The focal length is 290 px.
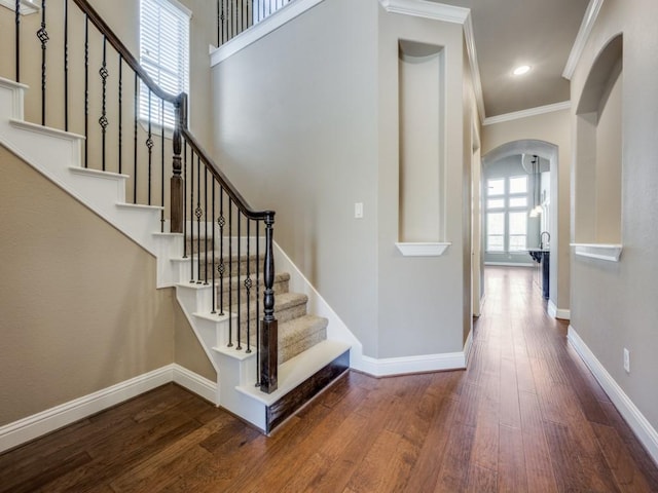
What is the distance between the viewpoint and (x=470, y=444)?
60.7 inches

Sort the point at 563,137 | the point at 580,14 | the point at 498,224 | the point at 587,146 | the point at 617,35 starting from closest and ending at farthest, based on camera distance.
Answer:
the point at 617,35, the point at 580,14, the point at 587,146, the point at 563,137, the point at 498,224

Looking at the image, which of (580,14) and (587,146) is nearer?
(580,14)

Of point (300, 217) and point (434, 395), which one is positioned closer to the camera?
point (434, 395)

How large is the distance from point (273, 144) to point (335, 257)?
1348 mm

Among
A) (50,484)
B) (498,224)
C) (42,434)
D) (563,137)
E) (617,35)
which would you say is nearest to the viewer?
(50,484)

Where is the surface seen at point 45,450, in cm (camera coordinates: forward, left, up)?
(150, 146, -105)

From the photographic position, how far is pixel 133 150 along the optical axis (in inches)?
114

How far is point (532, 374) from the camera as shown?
2312 mm

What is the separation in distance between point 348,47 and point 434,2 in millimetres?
723

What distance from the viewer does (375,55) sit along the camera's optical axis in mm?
2223

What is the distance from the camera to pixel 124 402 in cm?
193

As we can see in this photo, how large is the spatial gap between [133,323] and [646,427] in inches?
122

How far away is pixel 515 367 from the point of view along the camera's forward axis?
2.43 meters

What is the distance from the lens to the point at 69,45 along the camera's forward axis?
8.03ft

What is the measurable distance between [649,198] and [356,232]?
1.70 meters

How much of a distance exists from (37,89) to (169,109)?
1.10 meters

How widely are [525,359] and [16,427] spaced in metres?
3.54

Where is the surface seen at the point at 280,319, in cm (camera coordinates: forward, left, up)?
(234, 39, -59)

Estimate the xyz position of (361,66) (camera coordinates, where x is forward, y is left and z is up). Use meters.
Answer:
(2.30, -0.26, 1.43)

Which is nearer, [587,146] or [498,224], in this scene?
[587,146]

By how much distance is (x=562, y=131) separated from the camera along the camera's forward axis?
393 centimetres

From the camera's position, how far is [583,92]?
9.00 feet
